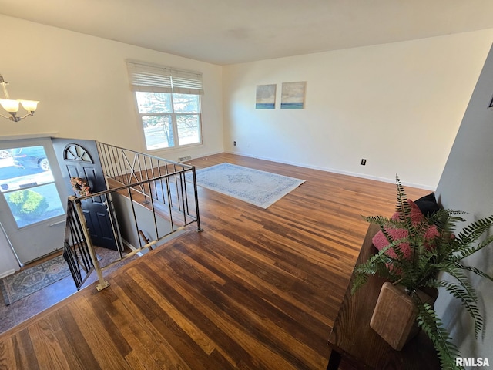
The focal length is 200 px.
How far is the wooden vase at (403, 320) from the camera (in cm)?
75.9
